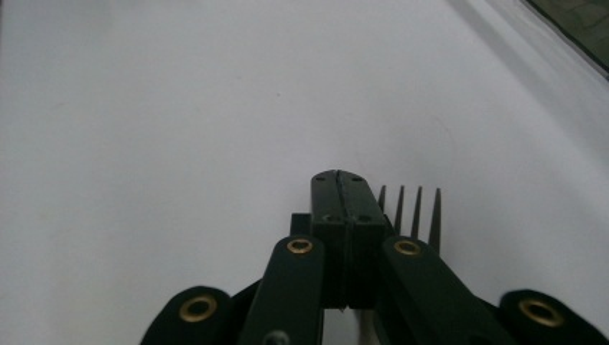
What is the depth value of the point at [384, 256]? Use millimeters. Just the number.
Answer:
68
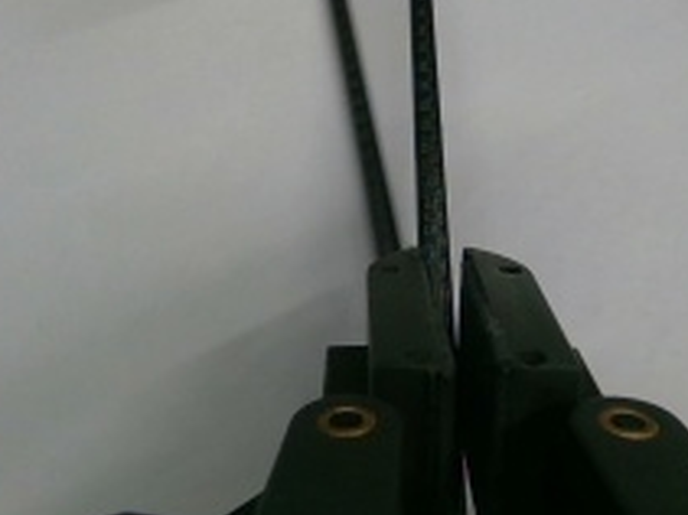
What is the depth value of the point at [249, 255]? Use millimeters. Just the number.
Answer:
148
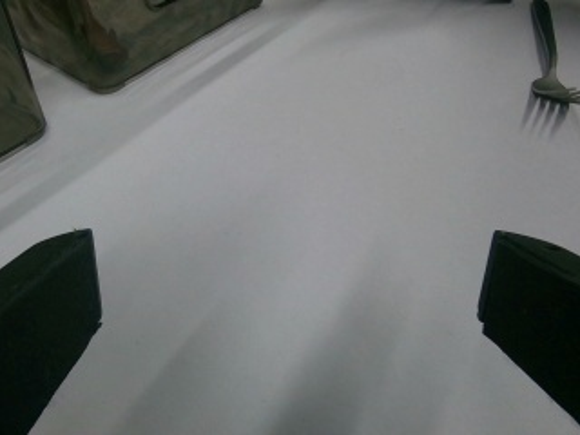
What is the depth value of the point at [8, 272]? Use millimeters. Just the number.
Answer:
65
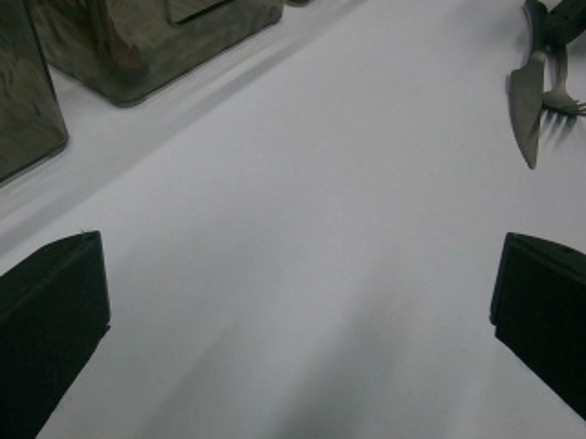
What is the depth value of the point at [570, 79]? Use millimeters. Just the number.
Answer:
296
